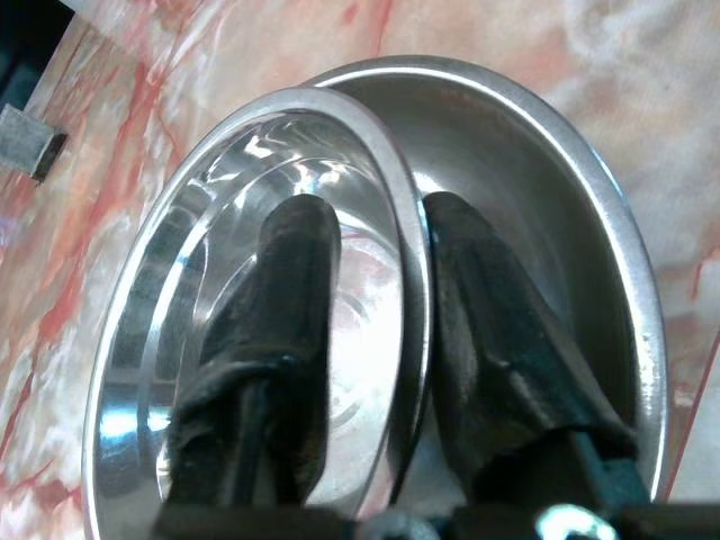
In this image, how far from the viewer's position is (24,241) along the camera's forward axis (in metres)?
0.42

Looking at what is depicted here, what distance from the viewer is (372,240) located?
142mm

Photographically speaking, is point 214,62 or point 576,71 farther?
point 214,62

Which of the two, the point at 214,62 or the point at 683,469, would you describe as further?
the point at 214,62

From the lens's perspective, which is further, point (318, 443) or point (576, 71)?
point (576, 71)

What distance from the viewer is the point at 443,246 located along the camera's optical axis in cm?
7.6

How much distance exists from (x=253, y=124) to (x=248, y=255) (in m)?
0.05

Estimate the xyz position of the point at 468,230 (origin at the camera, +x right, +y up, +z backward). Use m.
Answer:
(0.019, 0.006, -0.080)

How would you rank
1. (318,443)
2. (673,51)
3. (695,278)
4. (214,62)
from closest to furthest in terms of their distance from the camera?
(318,443), (695,278), (673,51), (214,62)

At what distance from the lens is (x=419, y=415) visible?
0.224ft

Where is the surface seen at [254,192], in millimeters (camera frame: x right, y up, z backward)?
(-37, 25, -162)

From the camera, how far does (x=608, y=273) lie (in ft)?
0.31

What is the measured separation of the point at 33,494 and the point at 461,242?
11.24 inches

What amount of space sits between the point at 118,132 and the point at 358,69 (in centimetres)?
30.7

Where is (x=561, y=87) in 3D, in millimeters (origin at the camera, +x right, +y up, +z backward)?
(61, 53, -135)

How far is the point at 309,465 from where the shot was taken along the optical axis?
6.7 centimetres

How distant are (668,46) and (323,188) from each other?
10.3 centimetres

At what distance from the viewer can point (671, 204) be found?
0.10 meters

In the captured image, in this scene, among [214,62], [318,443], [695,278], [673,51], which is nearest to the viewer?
[318,443]

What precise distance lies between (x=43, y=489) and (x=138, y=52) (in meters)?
0.38

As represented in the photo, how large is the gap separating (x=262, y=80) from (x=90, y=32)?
0.56 metres

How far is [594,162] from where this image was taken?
0.10 metres

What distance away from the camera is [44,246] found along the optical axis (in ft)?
1.24
